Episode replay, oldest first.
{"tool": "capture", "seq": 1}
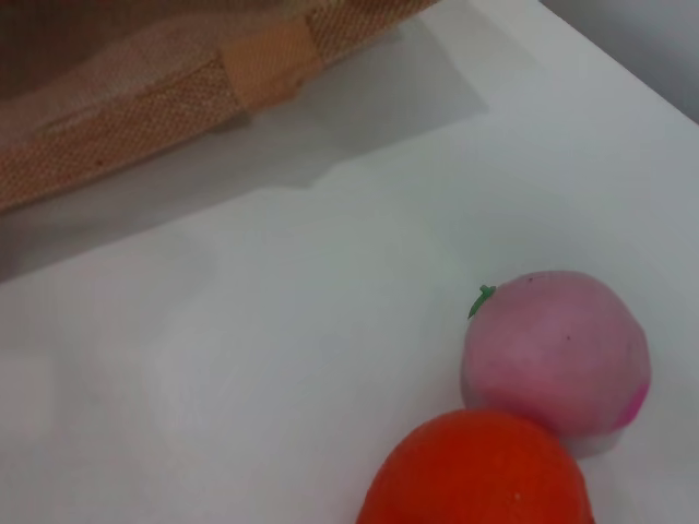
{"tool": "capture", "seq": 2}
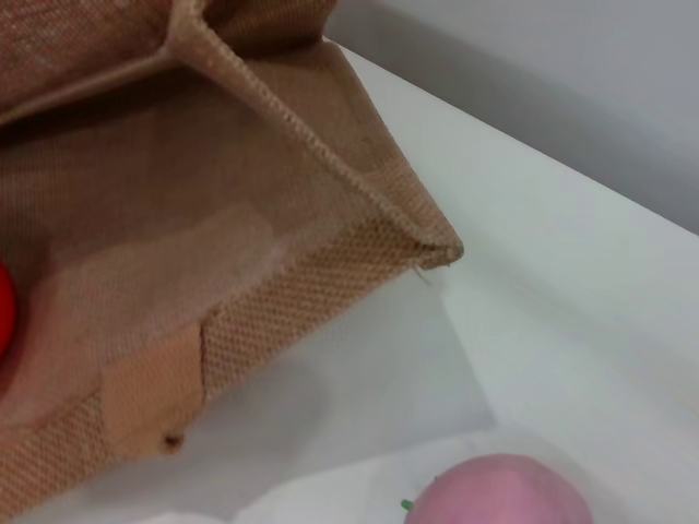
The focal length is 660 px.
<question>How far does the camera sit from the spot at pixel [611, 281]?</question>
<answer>28.8 centimetres</answer>
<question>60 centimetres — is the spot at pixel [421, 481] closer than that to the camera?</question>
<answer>yes</answer>
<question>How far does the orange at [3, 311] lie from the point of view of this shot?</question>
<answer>25.3 centimetres</answer>
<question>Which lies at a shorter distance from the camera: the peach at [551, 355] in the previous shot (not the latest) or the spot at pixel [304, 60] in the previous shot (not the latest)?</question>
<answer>the peach at [551, 355] in the previous shot (not the latest)</answer>
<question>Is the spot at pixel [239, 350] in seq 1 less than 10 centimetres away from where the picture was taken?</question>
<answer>no</answer>
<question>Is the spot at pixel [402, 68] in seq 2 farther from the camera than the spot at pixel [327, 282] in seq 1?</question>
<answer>yes</answer>
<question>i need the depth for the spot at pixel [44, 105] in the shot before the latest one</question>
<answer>26.9 centimetres</answer>
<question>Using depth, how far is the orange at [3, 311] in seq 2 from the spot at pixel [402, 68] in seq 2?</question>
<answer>27.0 centimetres</answer>
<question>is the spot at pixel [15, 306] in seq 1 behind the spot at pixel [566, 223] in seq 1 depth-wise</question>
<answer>no</answer>
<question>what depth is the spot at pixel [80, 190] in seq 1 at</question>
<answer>28.3 centimetres</answer>
